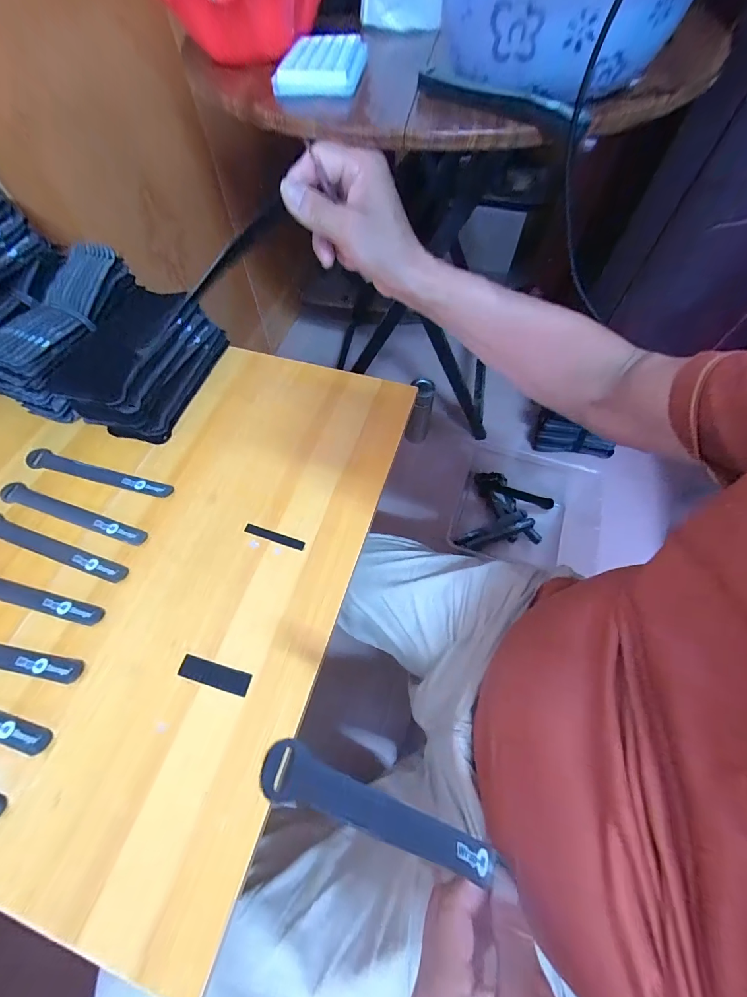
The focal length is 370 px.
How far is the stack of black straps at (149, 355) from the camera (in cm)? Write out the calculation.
Opposite edges: (182, 294), (97, 424)
Actual size ≈ 19.9 cm
Size in the image = √((182 − 97)² + (424 − 294)²) = 155 px
Depth = focal length × actual size ÷ size in the image = 370 × 19.9 ÷ 155 = 47.5 cm
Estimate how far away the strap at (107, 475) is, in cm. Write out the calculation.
Opposite edges: (27, 456), (173, 490)
Actual size ≈ 18.0 cm
Size in the image = √((173 − 27)² + (490 − 456)²) = 150 px
Depth = focal length × actual size ÷ size in the image = 370 × 18.0 ÷ 150 = 44.4 cm
